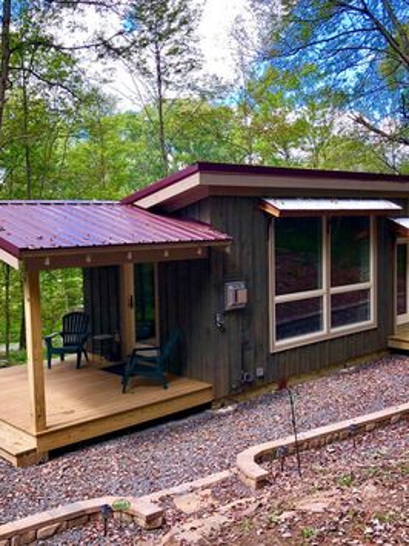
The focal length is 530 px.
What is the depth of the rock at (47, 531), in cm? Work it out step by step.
Edge pixels: (36, 535), (59, 526)
Physical size ≈ 16.9 cm
Apparent size = √((59 - 36)² + (535 - 526)²) = 25 px
Distance from the camera = focal length × physical size / apparent size = 530 × 16.9 / 25 = 358.3 cm
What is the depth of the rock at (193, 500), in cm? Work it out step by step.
Edge pixels: (175, 507), (213, 498)
Physical size ≈ 27.8 cm
Apparent size = √((213 - 175)² + (507 - 498)²) = 39 px
Distance from the camera = focal length × physical size / apparent size = 530 × 27.8 / 39 = 377.8 cm
